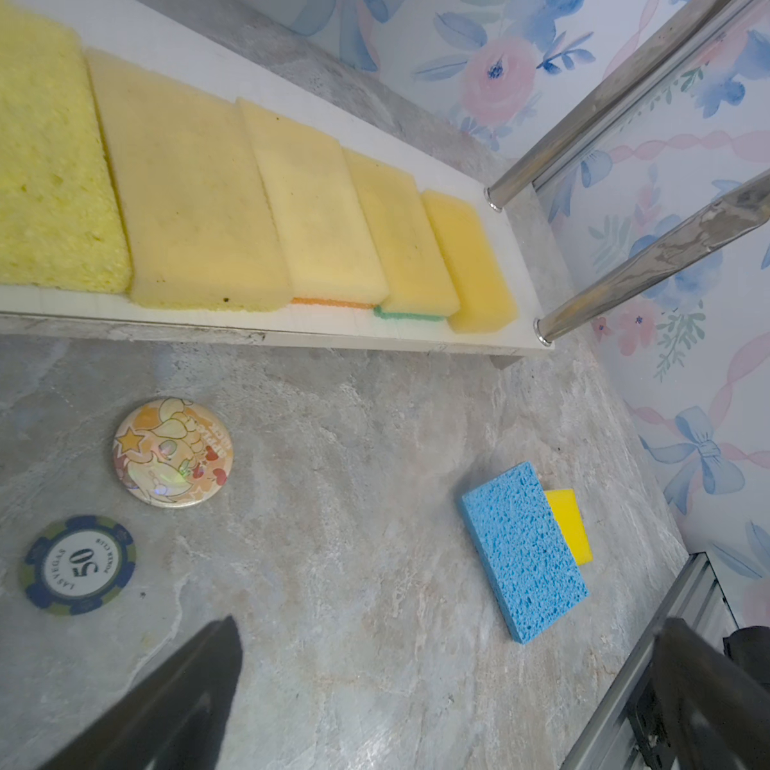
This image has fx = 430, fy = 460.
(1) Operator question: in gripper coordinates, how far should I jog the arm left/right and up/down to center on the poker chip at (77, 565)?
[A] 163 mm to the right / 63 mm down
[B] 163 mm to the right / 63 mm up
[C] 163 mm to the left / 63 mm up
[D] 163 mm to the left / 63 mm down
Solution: [D]
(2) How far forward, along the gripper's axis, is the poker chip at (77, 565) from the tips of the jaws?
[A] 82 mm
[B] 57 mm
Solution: [A]
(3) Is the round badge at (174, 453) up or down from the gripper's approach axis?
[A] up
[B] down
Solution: [B]
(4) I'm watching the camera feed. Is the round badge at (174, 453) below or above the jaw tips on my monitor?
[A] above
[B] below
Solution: [A]
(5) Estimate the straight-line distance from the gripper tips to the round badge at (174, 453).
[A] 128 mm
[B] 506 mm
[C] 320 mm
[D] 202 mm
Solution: [D]
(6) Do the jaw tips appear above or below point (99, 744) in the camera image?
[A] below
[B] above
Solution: [B]
